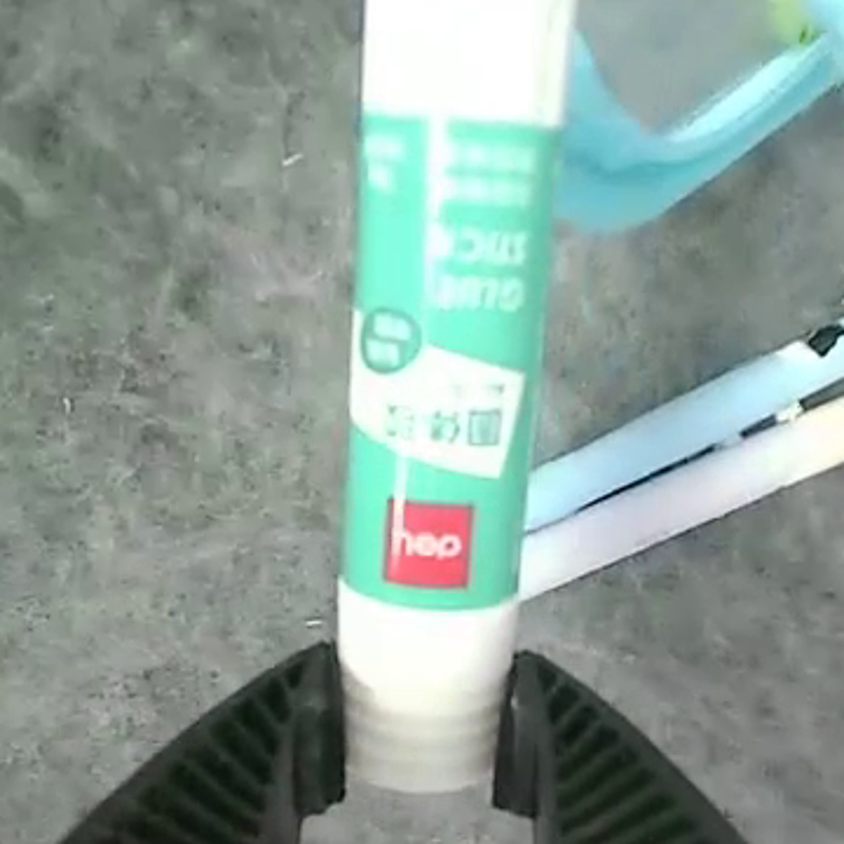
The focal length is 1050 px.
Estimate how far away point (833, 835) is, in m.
0.232
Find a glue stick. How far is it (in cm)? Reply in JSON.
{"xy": [465, 38], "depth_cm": 9.9}
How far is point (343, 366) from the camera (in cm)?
20.1
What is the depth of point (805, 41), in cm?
19.3
